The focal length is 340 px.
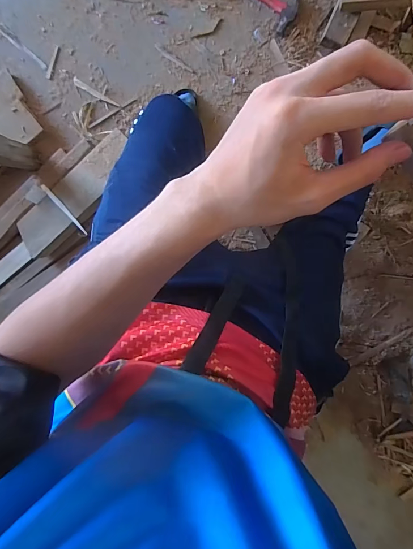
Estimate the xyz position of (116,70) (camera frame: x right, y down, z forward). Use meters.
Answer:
(-0.293, -0.677, 1.119)

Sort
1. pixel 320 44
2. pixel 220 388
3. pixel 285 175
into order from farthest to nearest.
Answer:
pixel 320 44 > pixel 220 388 > pixel 285 175

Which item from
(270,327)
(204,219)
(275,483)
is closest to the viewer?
(204,219)

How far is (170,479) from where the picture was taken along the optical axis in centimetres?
25.9

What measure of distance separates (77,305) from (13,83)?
1214mm

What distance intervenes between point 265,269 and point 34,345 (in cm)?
34.8

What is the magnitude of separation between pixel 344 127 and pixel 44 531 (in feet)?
0.878

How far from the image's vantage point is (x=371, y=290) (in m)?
1.106

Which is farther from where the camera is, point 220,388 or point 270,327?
point 270,327

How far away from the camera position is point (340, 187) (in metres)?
0.194

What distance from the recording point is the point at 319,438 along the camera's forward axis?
1.221 meters

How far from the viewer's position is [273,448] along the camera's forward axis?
0.988ft

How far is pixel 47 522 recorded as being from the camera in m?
0.199

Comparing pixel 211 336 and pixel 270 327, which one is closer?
pixel 211 336

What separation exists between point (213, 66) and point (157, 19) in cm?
24.0

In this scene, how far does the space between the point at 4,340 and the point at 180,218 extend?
0.183 metres

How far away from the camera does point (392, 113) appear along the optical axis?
0.168 m

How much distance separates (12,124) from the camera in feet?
3.686

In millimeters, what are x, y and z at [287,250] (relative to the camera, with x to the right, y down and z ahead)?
(143, -43, 591)

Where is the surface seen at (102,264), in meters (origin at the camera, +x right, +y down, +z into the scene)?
(-0.077, -0.009, 0.265)

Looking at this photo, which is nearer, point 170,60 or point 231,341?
point 231,341

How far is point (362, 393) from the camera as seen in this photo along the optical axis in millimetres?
1166

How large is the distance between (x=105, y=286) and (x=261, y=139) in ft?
0.513
